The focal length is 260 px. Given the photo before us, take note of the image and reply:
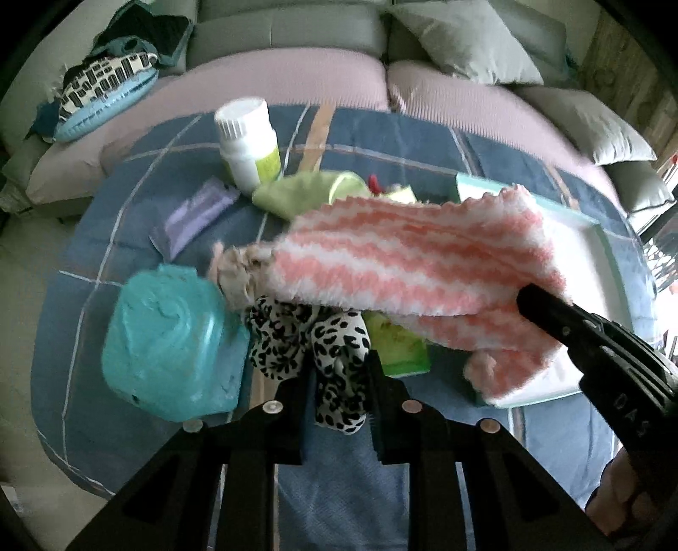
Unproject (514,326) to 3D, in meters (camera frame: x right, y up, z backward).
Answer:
(0.093, -0.019, -0.112)

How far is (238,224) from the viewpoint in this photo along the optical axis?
23.7 centimetres

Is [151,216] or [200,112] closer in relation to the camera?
[151,216]

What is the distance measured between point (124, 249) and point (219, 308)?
21.1 cm

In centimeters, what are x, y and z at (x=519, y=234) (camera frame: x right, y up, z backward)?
(8.5, 2.7, -9.8)

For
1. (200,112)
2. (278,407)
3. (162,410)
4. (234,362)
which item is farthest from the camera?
(200,112)

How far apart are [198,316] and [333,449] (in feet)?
0.416

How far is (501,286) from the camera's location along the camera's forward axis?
11.2 centimetres

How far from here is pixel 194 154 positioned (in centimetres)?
27.9

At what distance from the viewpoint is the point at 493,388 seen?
126mm

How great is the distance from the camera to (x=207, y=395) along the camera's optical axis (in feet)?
0.374

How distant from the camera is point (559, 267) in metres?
0.102

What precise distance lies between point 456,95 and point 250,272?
1.946 ft

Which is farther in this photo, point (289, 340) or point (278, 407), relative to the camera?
point (289, 340)

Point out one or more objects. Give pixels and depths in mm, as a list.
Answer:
- blue plaid bedspread (381,140): 298 mm
- leopard-print fabric (321,339): 116 mm

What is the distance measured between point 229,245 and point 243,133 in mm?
105

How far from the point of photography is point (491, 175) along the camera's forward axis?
0.286 m

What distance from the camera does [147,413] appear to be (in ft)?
0.517
